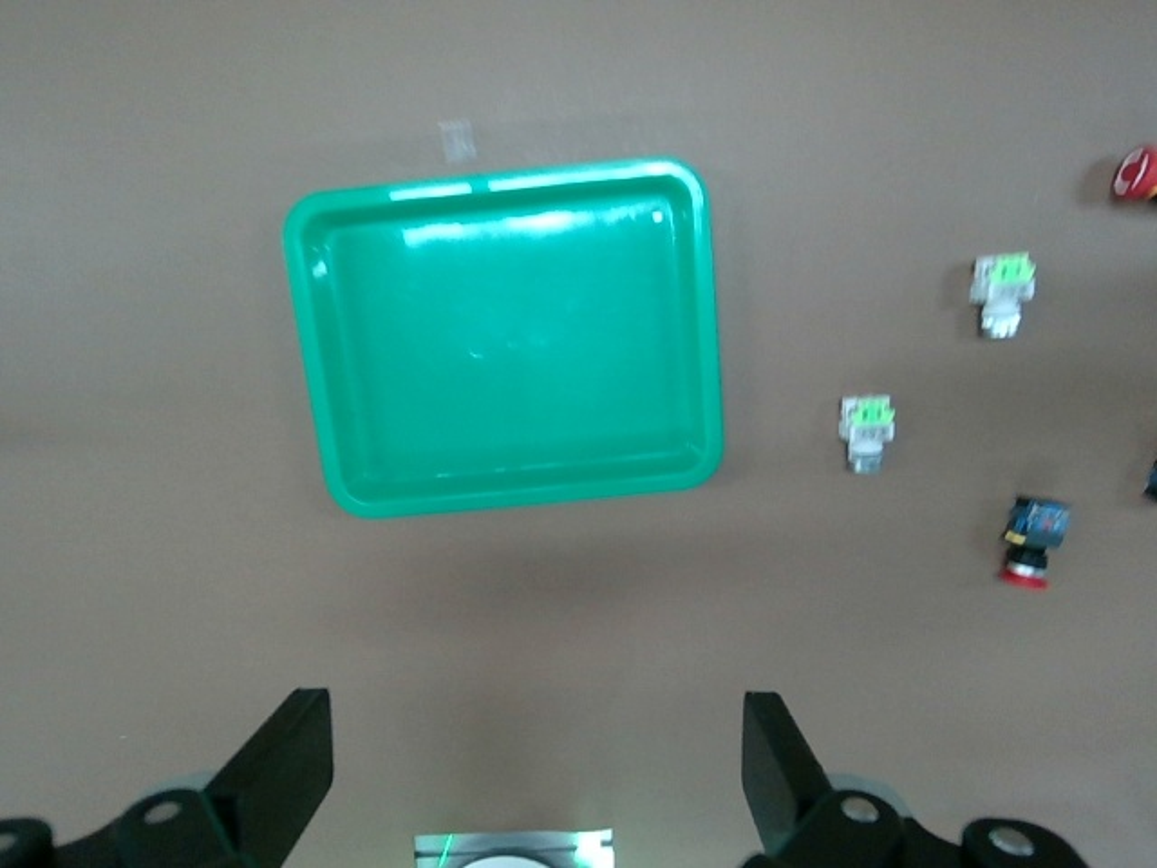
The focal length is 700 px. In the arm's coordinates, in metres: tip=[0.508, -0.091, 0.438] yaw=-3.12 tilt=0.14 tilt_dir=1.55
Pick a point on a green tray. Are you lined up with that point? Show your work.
Green tray: at (516, 335)
Where the gripper would land: (575, 395)
Offset right in the picture: about -0.048 m
Offset up in the picture: about 0.052 m
Picture right, in the arm's axes = (cos(yaw), sin(yaw)) = (cos(-3.12), sin(-3.12)) = (-1.000, -0.022)
Picture up, in the arm's axes = (-sin(yaw), cos(yaw)) = (0.022, -1.000)
Move = offset right * picture right + offset up * picture up = -0.048 * (-1.000, -0.022) + 0.052 * (0.022, -1.000) = (0.049, -0.051) m
New position = tip + move = (0.508, -0.091) + (0.049, -0.051) = (0.557, -0.142) m
Distance to move = sqrt(0.049^2 + (-0.051)^2) = 0.071 m
Lined up (within 0.02 m)? 0.071 >= 0.02, so no
